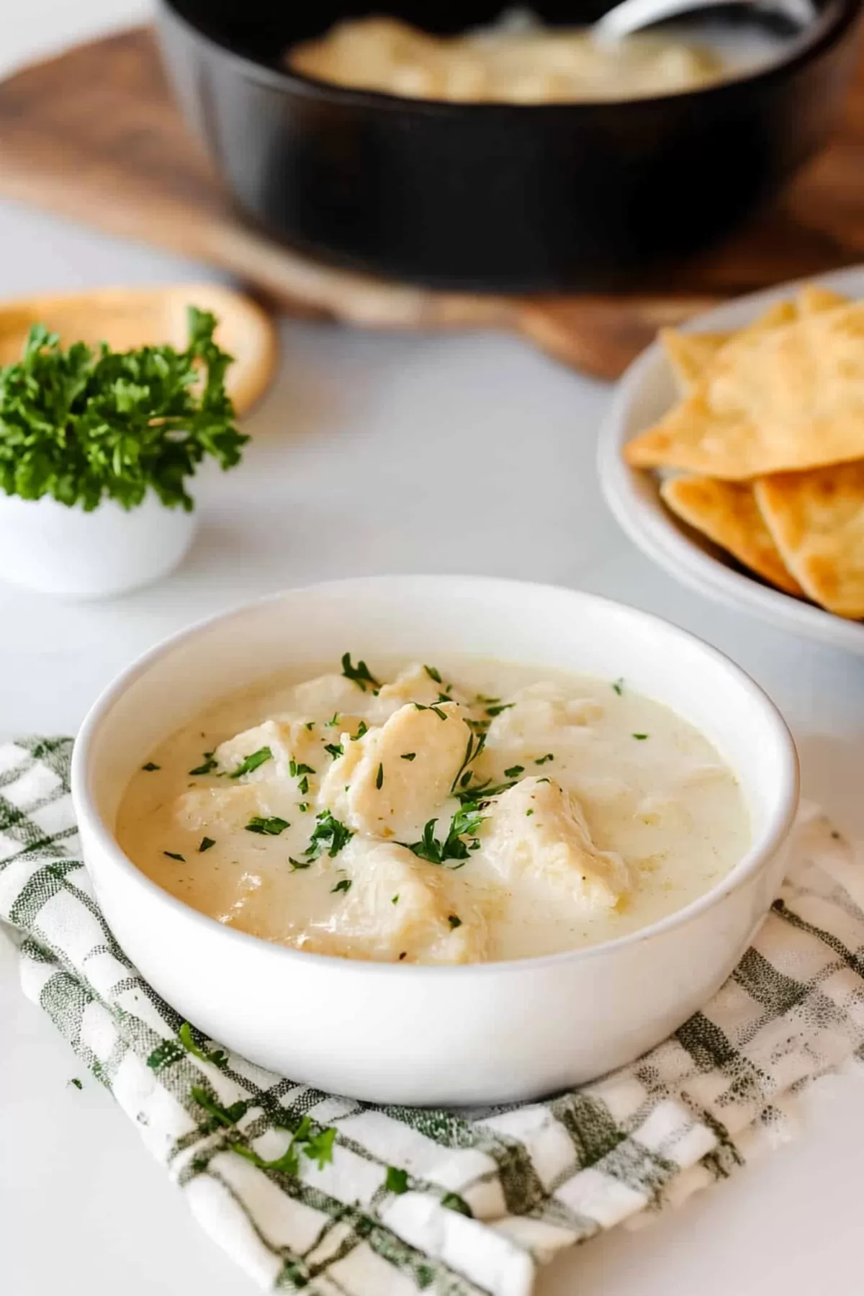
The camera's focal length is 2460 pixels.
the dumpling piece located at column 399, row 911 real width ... 3.1 cm
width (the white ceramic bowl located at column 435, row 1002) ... 14.9 cm
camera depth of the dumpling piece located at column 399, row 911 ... 51.8 cm
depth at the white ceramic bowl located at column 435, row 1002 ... 49.7 cm
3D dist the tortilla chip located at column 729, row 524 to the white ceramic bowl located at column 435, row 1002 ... 22.9 cm
